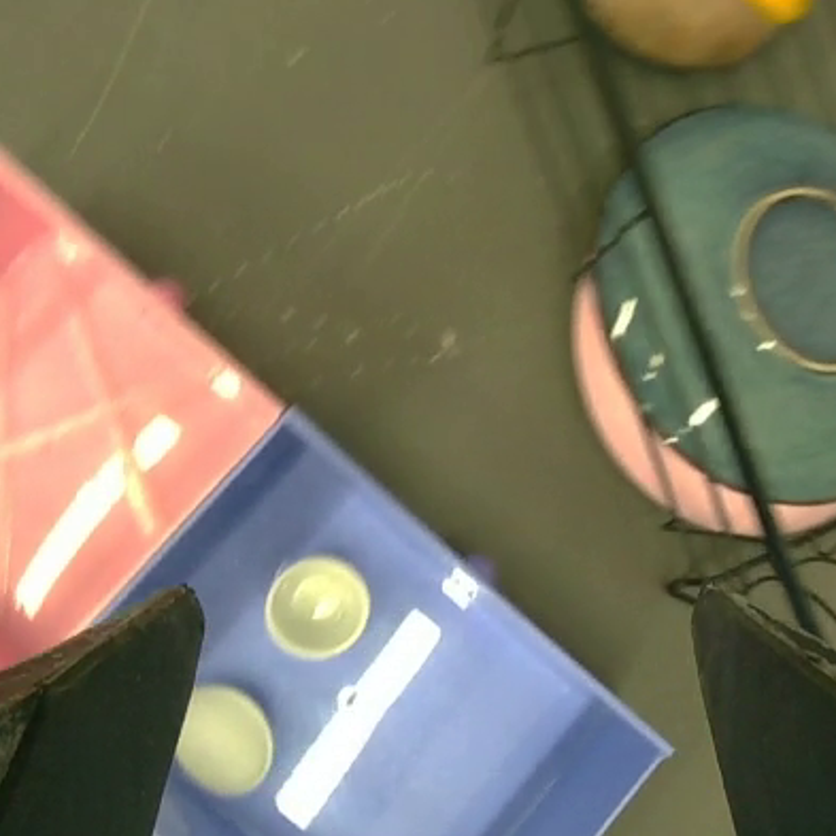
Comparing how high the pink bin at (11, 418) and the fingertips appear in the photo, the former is higher.
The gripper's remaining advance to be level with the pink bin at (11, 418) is 19.3 cm.
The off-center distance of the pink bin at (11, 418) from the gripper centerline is 20.8 cm to the left.
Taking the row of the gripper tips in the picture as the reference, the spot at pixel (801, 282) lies above it.
